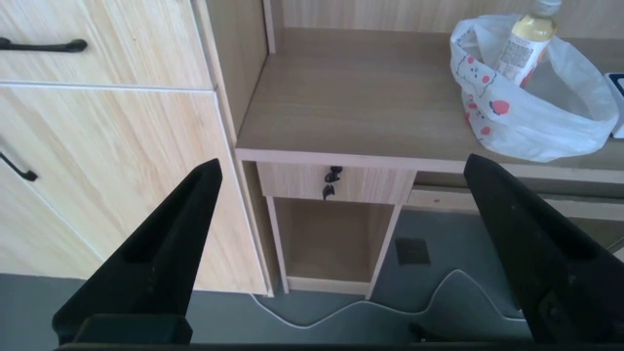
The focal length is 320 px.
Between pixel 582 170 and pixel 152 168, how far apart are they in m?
0.74

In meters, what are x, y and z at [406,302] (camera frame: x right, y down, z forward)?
(0.310, 0.387, 1.052)

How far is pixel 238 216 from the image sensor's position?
0.69 m

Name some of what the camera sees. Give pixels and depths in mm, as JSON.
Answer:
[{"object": "cabinet", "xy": [118, 146], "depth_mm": 549}]

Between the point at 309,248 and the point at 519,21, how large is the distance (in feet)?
2.60

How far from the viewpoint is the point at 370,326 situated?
1012mm

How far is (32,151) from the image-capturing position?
571 mm

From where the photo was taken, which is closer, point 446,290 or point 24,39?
point 24,39

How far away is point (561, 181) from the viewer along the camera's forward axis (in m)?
0.58

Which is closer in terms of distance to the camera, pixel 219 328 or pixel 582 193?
pixel 582 193

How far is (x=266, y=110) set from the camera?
0.60 metres

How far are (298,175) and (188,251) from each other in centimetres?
49.5

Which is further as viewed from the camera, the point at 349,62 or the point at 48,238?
the point at 48,238

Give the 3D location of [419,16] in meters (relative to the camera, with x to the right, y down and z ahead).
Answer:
(0.265, -0.416, 0.777)

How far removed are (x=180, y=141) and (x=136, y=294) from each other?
501mm

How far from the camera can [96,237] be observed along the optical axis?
2.611ft

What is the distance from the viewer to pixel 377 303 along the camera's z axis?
1.05 meters

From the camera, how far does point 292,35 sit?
786mm
